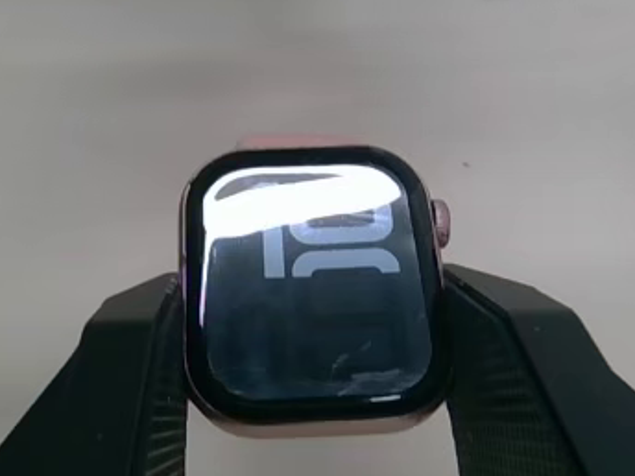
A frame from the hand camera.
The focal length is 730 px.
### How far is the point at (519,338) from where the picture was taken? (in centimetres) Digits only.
7.7

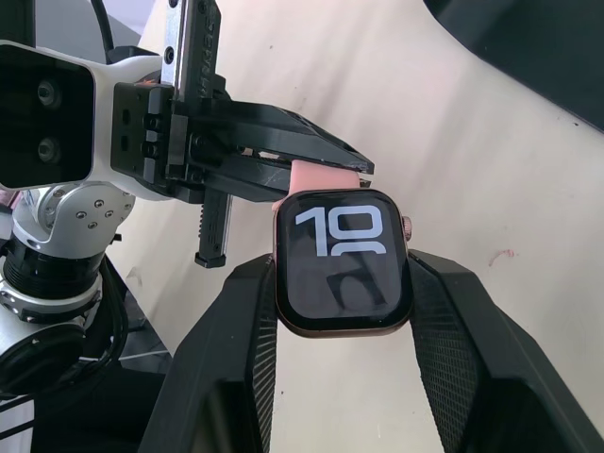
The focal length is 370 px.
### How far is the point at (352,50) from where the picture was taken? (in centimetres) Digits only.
25.9

